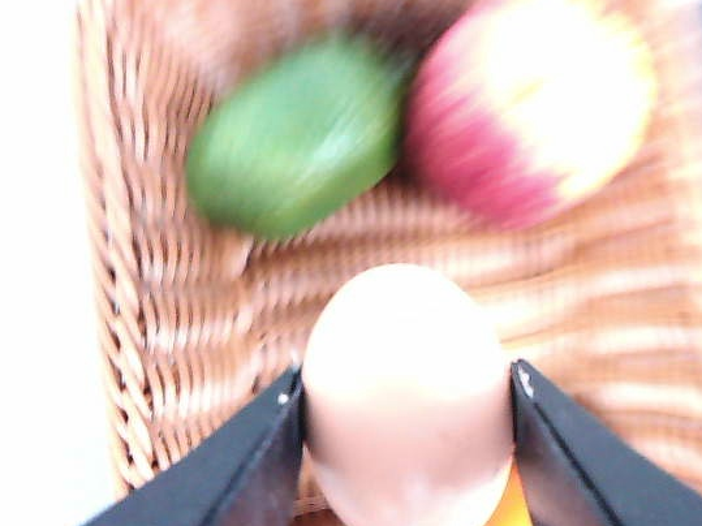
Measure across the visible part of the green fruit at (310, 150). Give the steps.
Physical size: about 5.1 cm
Edge pixels: (259, 72), (345, 202)
Apparent size = sqrt((345 - 259)^2 + (202 - 72)^2) = 156 px
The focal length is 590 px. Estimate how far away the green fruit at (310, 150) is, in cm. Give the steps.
Distance = focal length * physical size / apparent size = 590 * 5.1 / 156 = 19.3 cm
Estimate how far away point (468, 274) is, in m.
0.241
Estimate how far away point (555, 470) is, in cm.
9.3
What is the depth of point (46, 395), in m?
0.232
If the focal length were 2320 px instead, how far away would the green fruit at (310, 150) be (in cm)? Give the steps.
Distance = focal length * physical size / apparent size = 2320 * 5.1 / 156 = 75.8 cm
